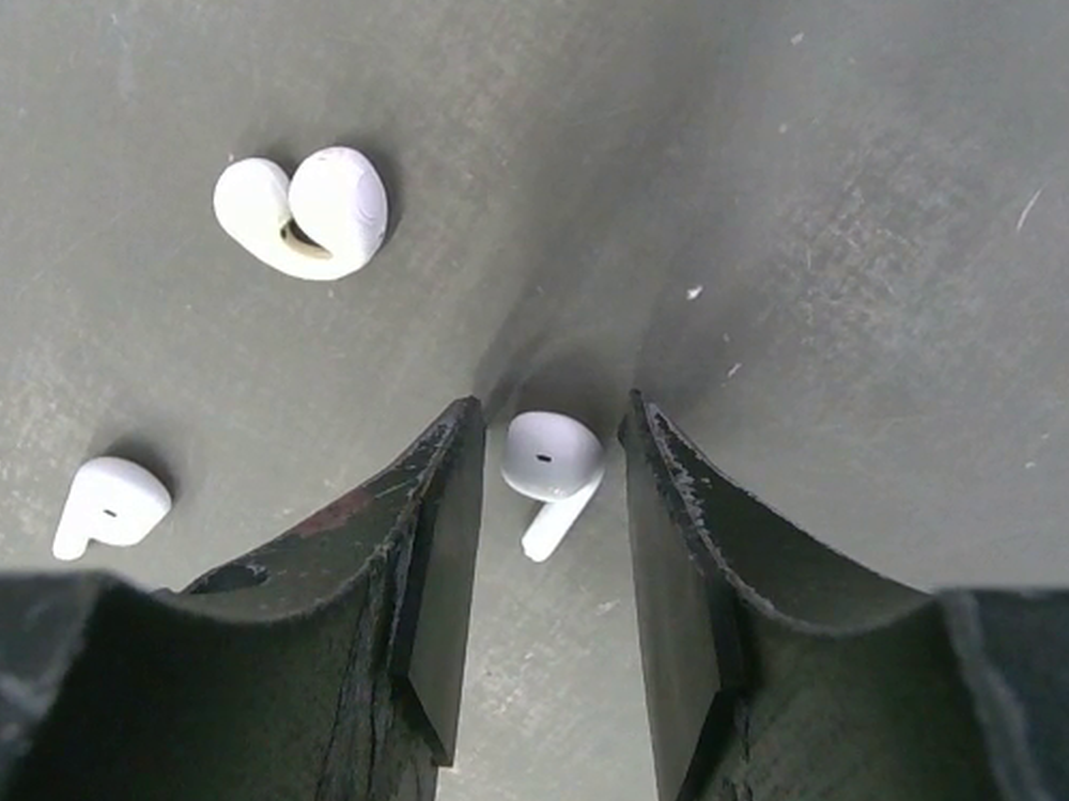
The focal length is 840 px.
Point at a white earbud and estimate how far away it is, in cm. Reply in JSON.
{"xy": [332, 197], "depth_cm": 13.1}
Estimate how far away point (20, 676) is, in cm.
3.2
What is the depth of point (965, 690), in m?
0.033
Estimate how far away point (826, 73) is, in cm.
12.8
